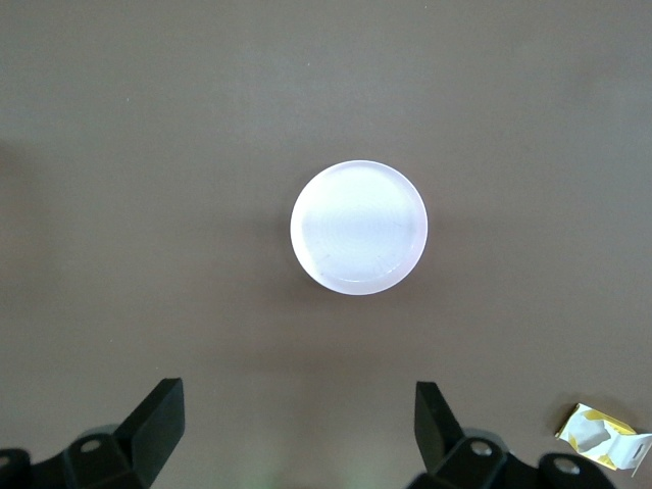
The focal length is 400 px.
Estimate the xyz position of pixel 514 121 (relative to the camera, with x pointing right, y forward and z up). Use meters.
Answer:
(0.249, 0.516, 0.161)

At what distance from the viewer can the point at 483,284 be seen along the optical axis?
0.56m

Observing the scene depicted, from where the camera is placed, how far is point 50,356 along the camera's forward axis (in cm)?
60.3

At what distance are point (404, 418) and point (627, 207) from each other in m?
0.44

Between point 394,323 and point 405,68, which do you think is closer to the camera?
point 405,68

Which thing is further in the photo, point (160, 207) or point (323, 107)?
point (160, 207)

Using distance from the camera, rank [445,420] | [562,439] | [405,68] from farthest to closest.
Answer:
1. [562,439]
2. [405,68]
3. [445,420]

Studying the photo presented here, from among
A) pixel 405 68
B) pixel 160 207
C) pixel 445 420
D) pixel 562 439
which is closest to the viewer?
pixel 445 420

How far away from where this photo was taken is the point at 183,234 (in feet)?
1.83

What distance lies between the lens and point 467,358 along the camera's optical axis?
59.0 cm

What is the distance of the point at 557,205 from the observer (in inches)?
21.20

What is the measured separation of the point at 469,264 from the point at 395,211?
133 mm

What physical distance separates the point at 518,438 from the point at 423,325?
0.25 meters

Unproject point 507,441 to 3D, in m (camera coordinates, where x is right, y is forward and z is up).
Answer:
(0.289, 0.619, -0.314)

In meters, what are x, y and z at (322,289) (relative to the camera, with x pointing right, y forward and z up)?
(-0.004, 0.571, -0.065)

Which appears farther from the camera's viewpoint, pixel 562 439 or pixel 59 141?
pixel 562 439

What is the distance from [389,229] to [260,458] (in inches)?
16.77

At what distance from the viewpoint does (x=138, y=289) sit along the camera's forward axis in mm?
577

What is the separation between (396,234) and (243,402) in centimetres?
35.2

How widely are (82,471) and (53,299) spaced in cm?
59.6

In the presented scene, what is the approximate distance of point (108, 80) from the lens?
515 mm

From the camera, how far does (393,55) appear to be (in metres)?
0.50

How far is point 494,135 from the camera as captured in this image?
0.52 m
